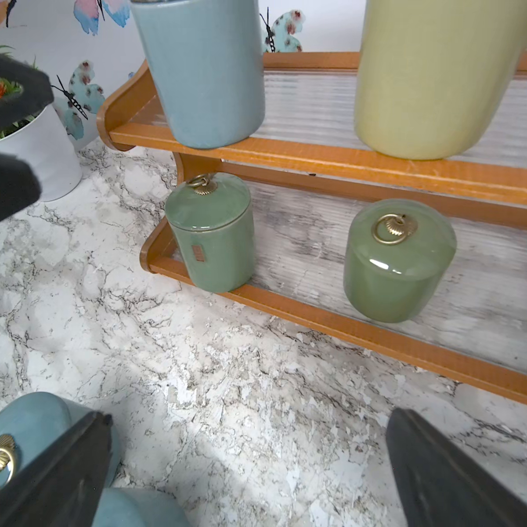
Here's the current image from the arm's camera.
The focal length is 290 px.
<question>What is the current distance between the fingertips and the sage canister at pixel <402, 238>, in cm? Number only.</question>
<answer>17.4</answer>
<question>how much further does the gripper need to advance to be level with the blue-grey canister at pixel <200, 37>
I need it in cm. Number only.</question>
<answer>13.3</answer>
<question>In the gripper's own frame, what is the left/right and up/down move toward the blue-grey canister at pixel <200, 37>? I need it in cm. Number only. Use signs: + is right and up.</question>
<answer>(-2.4, 11.8)</answer>
